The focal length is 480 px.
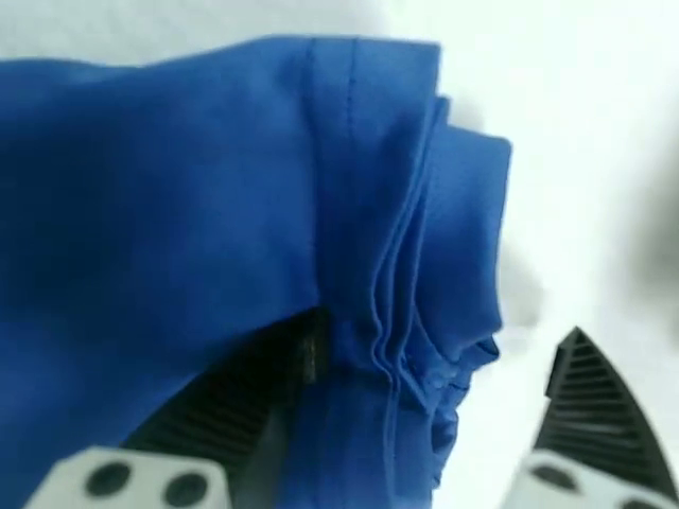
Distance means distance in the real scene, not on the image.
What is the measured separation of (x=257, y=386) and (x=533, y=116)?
0.079 meters

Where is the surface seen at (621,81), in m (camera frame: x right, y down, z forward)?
(0.053, -0.034, 0.094)

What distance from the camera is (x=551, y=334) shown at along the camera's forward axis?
0.123 metres

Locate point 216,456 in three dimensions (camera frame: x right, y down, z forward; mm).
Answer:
(-22, 34, 81)

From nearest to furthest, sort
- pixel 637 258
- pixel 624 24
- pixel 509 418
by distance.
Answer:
pixel 624 24
pixel 637 258
pixel 509 418

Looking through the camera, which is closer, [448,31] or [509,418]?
[448,31]

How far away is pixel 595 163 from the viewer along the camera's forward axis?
0.335ft

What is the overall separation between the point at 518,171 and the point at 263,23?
6.0 centimetres

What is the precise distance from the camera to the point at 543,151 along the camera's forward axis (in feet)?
0.332

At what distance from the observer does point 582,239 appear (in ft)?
0.361

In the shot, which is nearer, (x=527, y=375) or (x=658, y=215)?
(x=658, y=215)

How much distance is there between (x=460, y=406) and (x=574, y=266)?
0.165ft

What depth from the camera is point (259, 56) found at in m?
0.085

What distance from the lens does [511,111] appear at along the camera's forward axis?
98 mm

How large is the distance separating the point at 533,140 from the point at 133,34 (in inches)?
3.26

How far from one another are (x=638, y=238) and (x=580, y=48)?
4.5 cm

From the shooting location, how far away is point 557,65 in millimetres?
93

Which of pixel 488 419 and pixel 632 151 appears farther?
pixel 488 419

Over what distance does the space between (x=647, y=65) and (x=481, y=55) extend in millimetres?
32

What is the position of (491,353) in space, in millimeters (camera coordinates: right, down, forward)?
(34, 24, 116)

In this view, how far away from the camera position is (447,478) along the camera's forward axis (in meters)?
0.148

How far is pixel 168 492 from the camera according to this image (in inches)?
2.75

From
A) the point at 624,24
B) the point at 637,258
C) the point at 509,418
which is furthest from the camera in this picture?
the point at 509,418
